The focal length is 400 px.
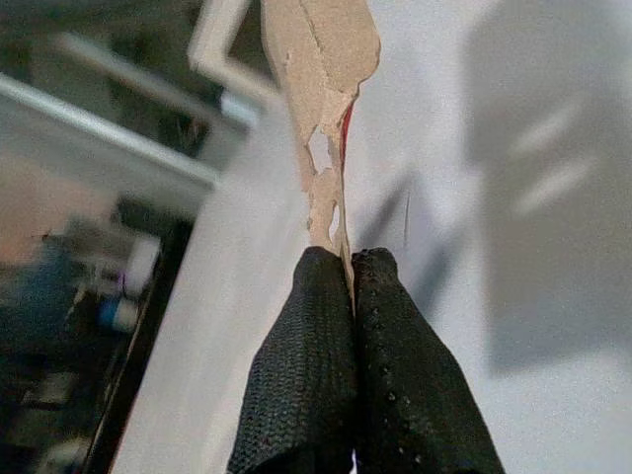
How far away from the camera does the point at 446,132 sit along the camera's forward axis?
20.4 cm

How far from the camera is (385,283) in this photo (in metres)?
0.080

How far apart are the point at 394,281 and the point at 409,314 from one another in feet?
0.035

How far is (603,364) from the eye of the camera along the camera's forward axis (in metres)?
0.100

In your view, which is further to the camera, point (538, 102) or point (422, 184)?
point (422, 184)

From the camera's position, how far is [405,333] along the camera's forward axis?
0.068 meters

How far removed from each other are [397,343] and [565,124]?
0.118 metres

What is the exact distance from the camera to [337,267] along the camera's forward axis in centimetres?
8.8

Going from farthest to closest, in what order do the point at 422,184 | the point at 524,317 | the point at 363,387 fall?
the point at 422,184 > the point at 524,317 > the point at 363,387

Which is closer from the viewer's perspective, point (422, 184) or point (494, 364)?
point (494, 364)

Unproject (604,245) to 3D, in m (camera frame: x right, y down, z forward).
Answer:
(0.079, 0.003, 0.111)

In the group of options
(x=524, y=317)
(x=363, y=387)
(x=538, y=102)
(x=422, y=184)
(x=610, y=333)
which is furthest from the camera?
(x=422, y=184)

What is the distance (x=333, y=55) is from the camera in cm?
10.4

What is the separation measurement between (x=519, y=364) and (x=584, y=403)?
0.066 feet

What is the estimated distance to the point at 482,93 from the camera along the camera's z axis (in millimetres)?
190

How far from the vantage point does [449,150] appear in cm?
19.4

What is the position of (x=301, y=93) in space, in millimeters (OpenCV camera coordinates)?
(-5, -39, 111)

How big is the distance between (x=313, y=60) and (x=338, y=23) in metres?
0.011

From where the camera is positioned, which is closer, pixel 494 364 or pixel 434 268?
pixel 494 364

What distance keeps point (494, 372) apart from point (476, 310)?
0.075 ft

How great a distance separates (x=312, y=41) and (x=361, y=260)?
61 mm

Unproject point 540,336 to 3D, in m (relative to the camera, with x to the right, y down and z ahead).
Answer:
(0.065, 0.030, 0.117)

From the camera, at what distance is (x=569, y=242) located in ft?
0.397
